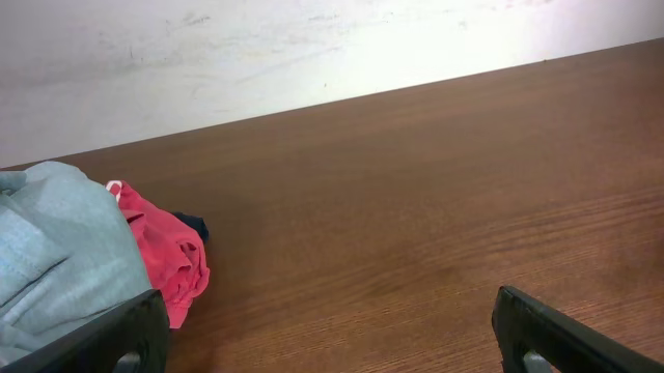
How far to the side of the end effector does the red garment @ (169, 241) lie?
About 5.2 inches left, I think.

What is the depth gap between the gripper fingertips and the red garment, along the approach direction only?
6.0 inches more.

